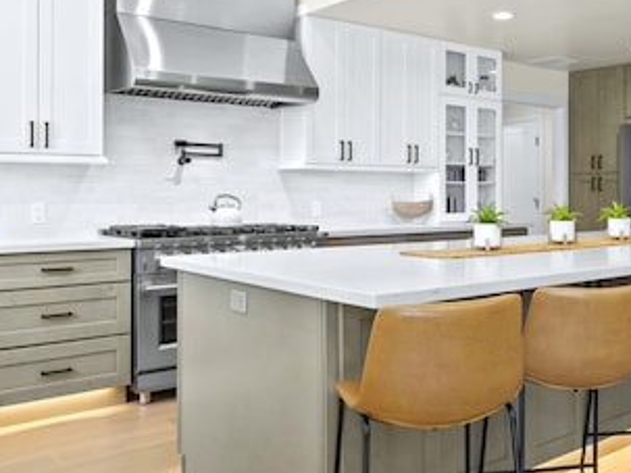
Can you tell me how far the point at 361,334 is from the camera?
89.7 inches

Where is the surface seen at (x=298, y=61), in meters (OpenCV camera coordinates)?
(-0.11, -1.21, 5.03)

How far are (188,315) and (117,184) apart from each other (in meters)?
2.05

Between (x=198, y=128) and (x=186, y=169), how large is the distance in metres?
0.30

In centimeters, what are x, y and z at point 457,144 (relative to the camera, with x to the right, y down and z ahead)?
(121, -78, 609)

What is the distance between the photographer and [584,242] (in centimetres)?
359

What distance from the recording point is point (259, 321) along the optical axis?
8.37ft

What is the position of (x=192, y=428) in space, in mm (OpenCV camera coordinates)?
(-465, 744, 3023)

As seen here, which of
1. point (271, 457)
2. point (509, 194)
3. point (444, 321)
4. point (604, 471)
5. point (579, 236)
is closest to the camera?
point (444, 321)

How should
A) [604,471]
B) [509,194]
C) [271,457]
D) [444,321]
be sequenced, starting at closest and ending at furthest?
1. [444,321]
2. [271,457]
3. [604,471]
4. [509,194]

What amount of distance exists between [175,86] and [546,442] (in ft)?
9.61

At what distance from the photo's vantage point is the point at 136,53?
14.4 feet

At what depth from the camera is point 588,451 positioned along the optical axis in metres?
3.20

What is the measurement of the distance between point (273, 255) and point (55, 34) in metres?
2.12

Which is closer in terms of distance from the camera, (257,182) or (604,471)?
(604,471)

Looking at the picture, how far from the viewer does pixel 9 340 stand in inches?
158

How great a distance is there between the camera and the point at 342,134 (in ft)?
17.5

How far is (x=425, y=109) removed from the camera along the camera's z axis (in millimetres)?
5762

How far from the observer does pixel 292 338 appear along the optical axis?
2.38 m

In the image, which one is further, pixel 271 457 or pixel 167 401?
pixel 167 401

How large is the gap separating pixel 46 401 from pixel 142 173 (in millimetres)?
1484

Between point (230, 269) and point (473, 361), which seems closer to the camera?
point (473, 361)

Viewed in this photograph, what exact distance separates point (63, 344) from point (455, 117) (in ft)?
11.5
